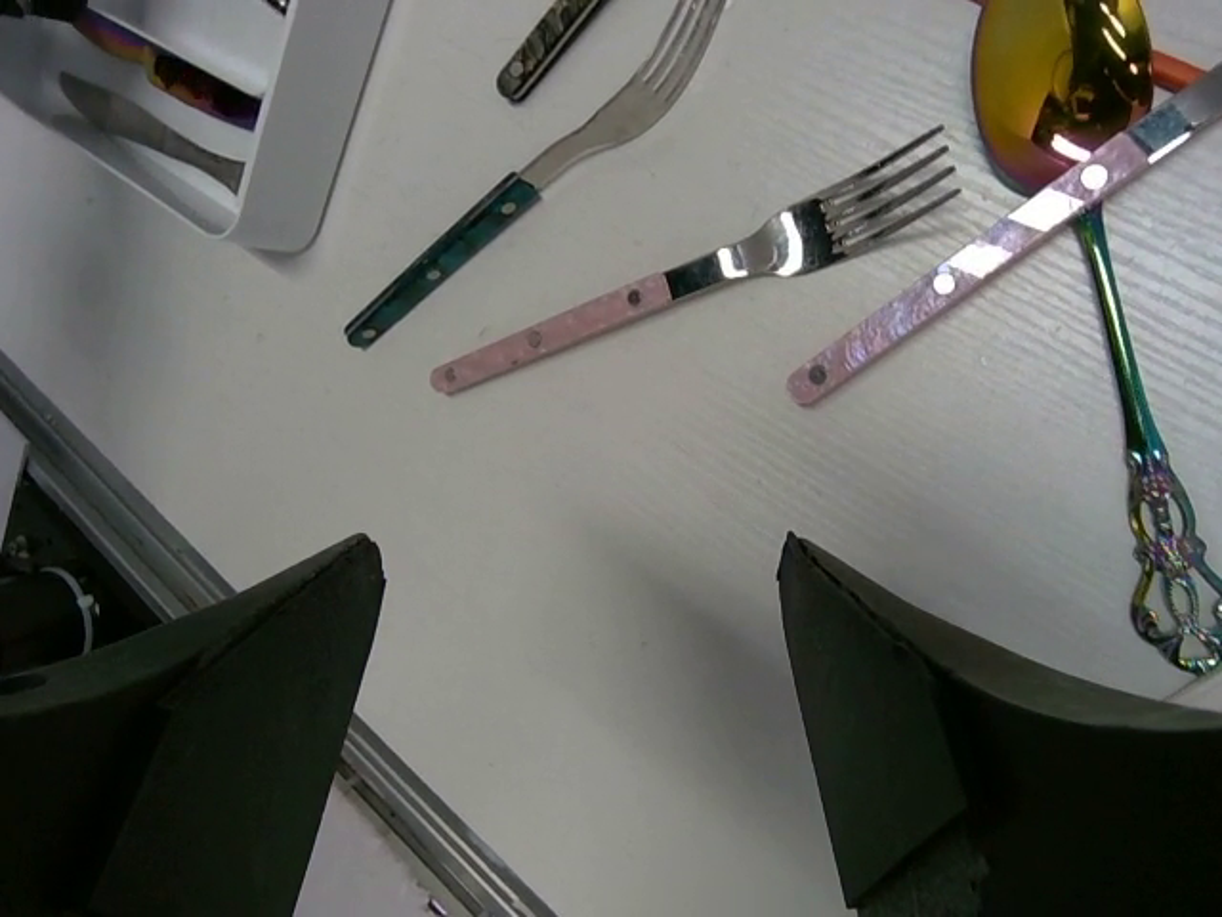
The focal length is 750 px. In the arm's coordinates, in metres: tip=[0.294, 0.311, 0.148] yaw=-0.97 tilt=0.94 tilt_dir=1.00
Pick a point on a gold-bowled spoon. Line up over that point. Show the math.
Gold-bowled spoon: at (1060, 79)
Going straight down, the gripper lands at: (769, 500)
Error right in the picture: about 0.085 m
Error up in the picture: about 0.119 m
Picture right, in the arm's axes = (cos(yaw), sin(yaw)) = (cos(-0.97), sin(-0.97)) = (0.565, -0.825)
Picture up, in the arm's axes = (-sin(yaw), cos(yaw)) = (0.825, 0.565)
Move = error right * picture right + error up * picture up = 0.085 * (0.565, -0.825) + 0.119 * (0.825, 0.565) = (0.146, -0.003) m
New position = tip + move = (0.294, 0.311) + (0.146, -0.003) = (0.440, 0.308) m
Distance to move = sqrt(0.146^2 + (-0.003)^2) = 0.146 m
Lined up to begin with (within 0.02 m)? 0.146 >= 0.02, so no
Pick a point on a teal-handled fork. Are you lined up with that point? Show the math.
Teal-handled fork: at (518, 191)
Going straight down, the gripper lands at: (769, 500)
Error right in the picture: about -0.098 m
Error up in the picture: about 0.118 m
Picture right, in the arm's axes = (cos(yaw), sin(yaw)) = (cos(-0.97), sin(-0.97)) = (0.565, -0.825)
Picture up, in the arm's axes = (-sin(yaw), cos(yaw)) = (0.825, 0.565)
Move = error right * picture right + error up * picture up = -0.098 * (0.565, -0.825) + 0.118 * (0.825, 0.565) = (0.042, 0.148) m
New position = tip + move = (0.294, 0.311) + (0.042, 0.148) = (0.336, 0.459) m
Distance to move = sqrt(0.042^2 + 0.148^2) = 0.154 m
Lined up (within 0.02 m)? 0.154 >= 0.02, so no
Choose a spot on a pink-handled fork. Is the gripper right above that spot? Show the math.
Pink-handled fork: at (707, 277)
Going straight down, the gripper lands at: (769, 500)
Error right in the picture: about -0.020 m
Error up in the picture: about 0.078 m
Picture right, in the arm's axes = (cos(yaw), sin(yaw)) = (cos(-0.97), sin(-0.97)) = (0.565, -0.825)
Picture up, in the arm's axes = (-sin(yaw), cos(yaw)) = (0.825, 0.565)
Move = error right * picture right + error up * picture up = -0.020 * (0.565, -0.825) + 0.078 * (0.825, 0.565) = (0.053, 0.061) m
New position = tip + move = (0.294, 0.311) + (0.053, 0.061) = (0.347, 0.372) m
Distance to move = sqrt(0.053^2 + 0.061^2) = 0.081 m
Lined up (within 0.02 m)? 0.081 >= 0.02, so no
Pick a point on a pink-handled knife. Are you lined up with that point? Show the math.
Pink-handled knife: at (993, 251)
Going straight down, the gripper lands at: (769, 500)
Error right in the picture: about 0.070 m
Error up in the picture: about 0.078 m
Picture right, in the arm's axes = (cos(yaw), sin(yaw)) = (cos(-0.97), sin(-0.97)) = (0.565, -0.825)
Picture up, in the arm's axes = (-sin(yaw), cos(yaw)) = (0.825, 0.565)
Move = error right * picture right + error up * picture up = 0.070 * (0.565, -0.825) + 0.078 * (0.825, 0.565) = (0.104, -0.014) m
New position = tip + move = (0.294, 0.311) + (0.104, -0.014) = (0.398, 0.297) m
Distance to move = sqrt(0.104^2 + (-0.014)^2) = 0.105 m
Lined up (within 0.02 m)? 0.105 >= 0.02, so no
